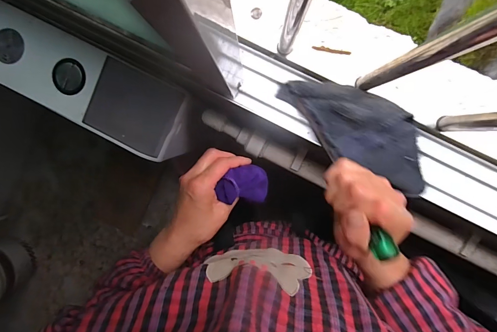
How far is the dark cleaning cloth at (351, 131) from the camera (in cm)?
38.1
